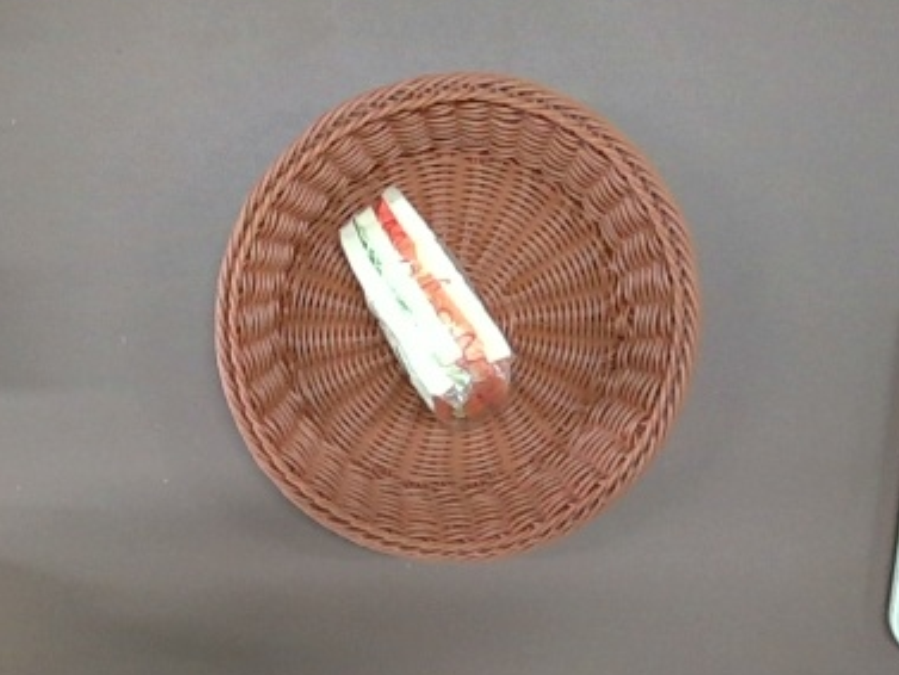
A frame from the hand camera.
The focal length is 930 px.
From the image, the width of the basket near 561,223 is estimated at 28.9 centimeters.
